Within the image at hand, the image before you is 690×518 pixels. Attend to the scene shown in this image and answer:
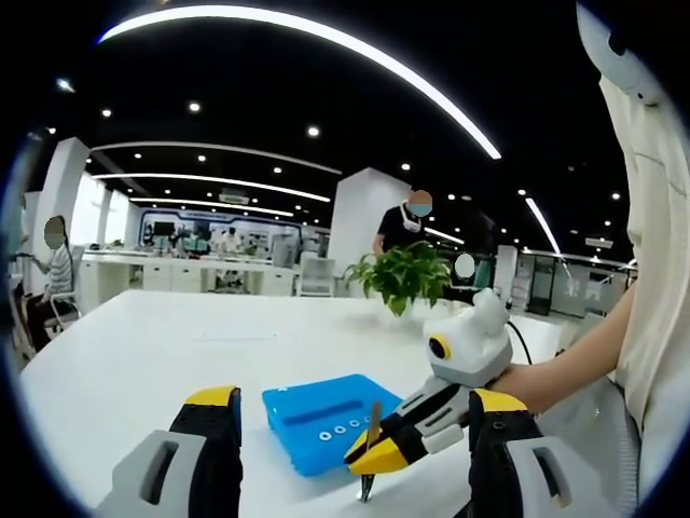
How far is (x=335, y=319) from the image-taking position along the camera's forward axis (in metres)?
0.86

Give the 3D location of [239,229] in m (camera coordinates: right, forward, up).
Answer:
(-2.771, 4.731, 1.237)

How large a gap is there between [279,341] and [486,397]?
0.56m

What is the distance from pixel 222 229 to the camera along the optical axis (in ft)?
15.01

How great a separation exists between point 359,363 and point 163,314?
0.65 metres

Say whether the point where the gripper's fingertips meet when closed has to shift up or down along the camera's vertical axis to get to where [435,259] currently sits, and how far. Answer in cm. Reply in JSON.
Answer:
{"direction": "up", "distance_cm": 14.2}

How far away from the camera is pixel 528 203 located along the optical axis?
292.0 cm

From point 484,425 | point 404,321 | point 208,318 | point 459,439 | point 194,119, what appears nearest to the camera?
point 484,425

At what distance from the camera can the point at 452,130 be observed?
2150mm

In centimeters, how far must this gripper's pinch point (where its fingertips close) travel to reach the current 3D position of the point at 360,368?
39.1

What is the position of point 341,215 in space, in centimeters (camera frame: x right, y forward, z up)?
(-29.6, 389.4, 117.7)

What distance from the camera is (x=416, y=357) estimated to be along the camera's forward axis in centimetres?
57.0

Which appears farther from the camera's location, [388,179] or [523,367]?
[388,179]

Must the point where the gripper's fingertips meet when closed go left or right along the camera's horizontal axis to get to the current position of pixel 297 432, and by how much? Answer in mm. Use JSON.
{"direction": "left", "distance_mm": 84}

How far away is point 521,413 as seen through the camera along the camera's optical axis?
0.220 ft

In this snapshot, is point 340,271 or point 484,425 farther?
point 340,271

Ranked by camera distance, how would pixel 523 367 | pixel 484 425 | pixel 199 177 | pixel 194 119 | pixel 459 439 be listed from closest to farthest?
pixel 484 425, pixel 459 439, pixel 523 367, pixel 194 119, pixel 199 177

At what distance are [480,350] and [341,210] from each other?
157.29 inches

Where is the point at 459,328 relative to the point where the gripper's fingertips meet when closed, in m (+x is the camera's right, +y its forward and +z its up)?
(0.081, 0.058, 0.020)

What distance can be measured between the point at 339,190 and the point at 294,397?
4266 mm

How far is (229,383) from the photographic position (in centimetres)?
32.5

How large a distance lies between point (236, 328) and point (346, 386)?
427 millimetres

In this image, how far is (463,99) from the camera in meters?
1.45

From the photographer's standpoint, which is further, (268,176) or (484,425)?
(268,176)

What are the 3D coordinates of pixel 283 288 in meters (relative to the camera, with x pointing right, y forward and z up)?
(-0.936, 2.739, -0.083)

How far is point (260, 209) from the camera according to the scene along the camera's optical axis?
4.86 m

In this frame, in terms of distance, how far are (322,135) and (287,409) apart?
11.117 feet
